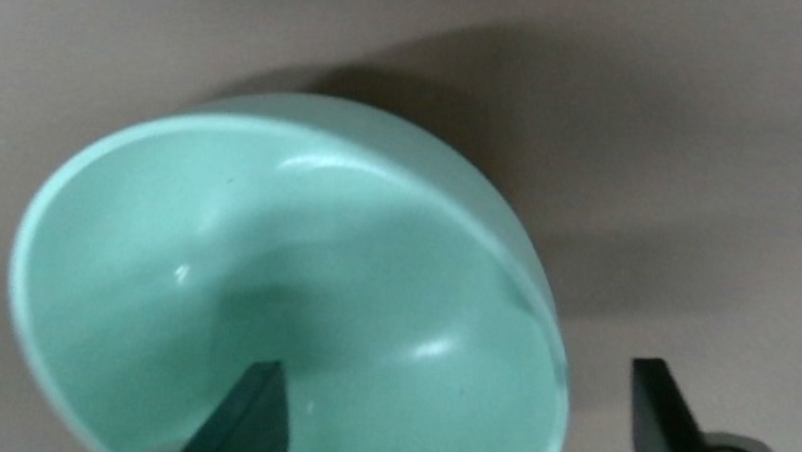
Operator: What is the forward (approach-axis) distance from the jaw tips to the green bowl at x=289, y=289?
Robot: about 1.9 inches
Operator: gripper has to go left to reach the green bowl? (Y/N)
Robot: Y
